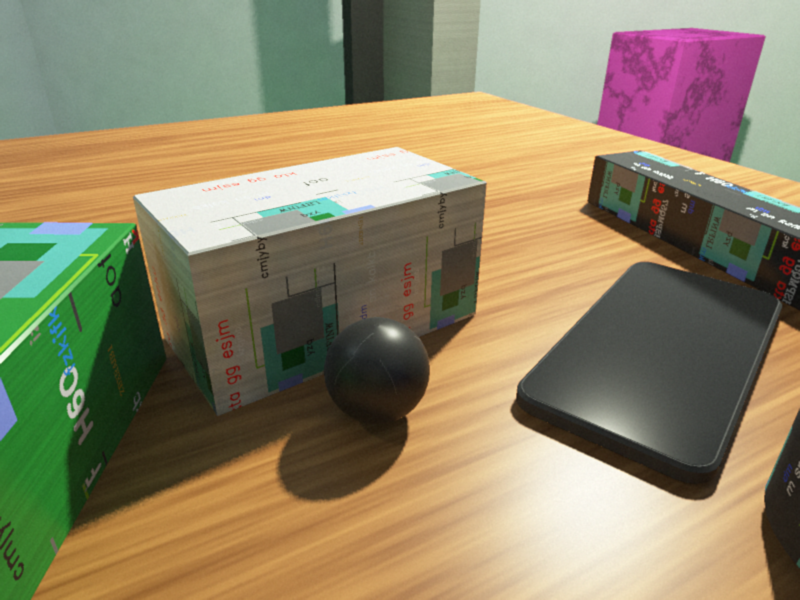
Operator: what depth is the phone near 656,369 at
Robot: 24.5 centimeters
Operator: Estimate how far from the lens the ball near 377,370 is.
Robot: 20.3 centimeters
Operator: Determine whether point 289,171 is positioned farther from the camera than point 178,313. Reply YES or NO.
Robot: YES
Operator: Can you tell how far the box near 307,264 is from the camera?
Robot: 22.4 centimeters
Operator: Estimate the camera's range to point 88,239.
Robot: 21.4 centimeters
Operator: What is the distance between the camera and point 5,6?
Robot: 260.8 centimeters
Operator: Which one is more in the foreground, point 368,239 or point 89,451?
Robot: point 89,451
